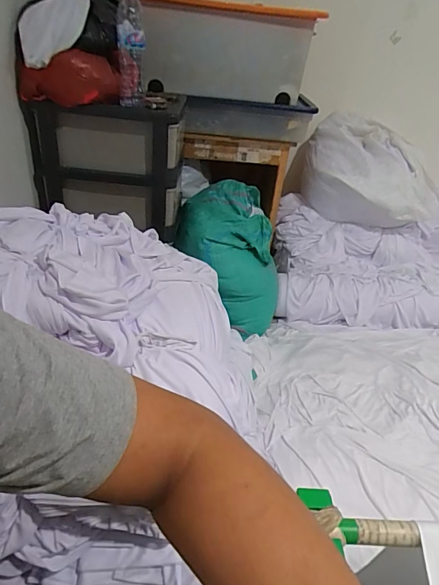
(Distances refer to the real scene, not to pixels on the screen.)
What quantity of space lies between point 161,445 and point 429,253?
2163 mm

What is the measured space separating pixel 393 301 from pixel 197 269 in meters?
1.08

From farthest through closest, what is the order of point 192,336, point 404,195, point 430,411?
point 404,195 > point 430,411 > point 192,336

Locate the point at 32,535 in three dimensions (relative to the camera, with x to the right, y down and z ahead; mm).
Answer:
(-377, 491, 823)

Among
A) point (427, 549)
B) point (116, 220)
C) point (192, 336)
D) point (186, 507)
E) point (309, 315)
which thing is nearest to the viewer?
point (186, 507)

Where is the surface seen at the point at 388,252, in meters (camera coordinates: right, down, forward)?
(0.826, -0.196, 1.993)

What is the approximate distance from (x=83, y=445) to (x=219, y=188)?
4.986ft

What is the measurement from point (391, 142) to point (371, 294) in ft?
2.26

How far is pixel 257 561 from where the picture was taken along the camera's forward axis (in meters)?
0.26

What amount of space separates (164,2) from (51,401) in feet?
5.33

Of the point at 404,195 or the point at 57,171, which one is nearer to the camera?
the point at 57,171

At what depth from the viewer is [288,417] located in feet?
4.57

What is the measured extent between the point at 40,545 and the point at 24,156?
1.18 metres

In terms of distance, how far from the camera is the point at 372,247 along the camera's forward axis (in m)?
2.00

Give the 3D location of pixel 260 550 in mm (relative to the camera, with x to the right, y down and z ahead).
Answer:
(27, 169, 267)

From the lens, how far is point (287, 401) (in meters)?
1.44

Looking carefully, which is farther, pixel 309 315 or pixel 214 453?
pixel 309 315

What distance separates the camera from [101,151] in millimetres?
1397

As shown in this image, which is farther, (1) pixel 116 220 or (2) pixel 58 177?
(2) pixel 58 177

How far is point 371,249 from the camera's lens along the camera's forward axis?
200.3 cm

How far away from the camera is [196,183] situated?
1925 mm

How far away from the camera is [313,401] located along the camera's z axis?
1.42m

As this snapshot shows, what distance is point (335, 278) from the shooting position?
73.80 inches
